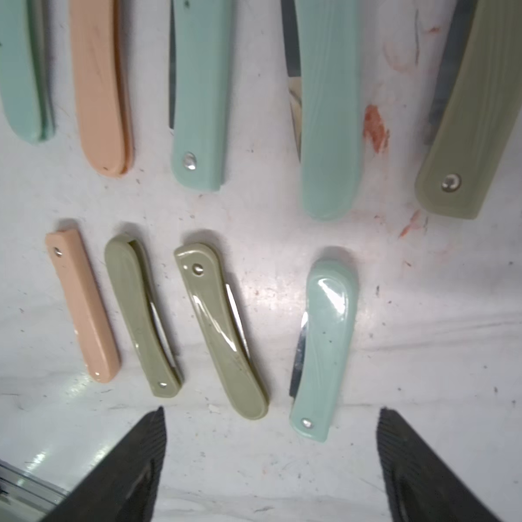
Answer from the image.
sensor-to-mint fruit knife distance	5.1 inches
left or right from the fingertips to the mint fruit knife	right
